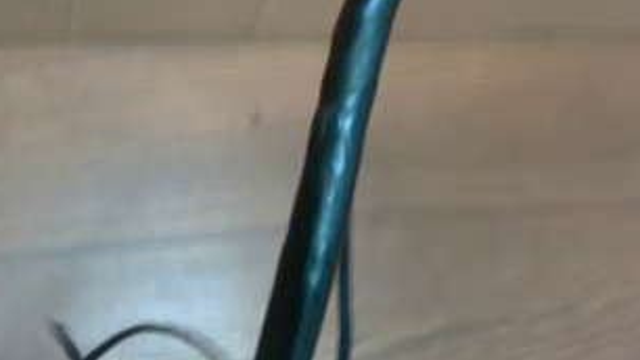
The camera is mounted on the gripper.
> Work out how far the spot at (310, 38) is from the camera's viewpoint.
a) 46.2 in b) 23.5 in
b
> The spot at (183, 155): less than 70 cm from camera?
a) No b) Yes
b
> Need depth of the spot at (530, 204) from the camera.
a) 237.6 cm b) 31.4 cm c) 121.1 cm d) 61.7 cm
d
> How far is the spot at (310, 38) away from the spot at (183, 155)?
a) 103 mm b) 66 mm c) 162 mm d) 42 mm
c
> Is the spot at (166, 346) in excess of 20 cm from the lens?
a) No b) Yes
b
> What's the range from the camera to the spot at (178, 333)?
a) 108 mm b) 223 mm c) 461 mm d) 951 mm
c
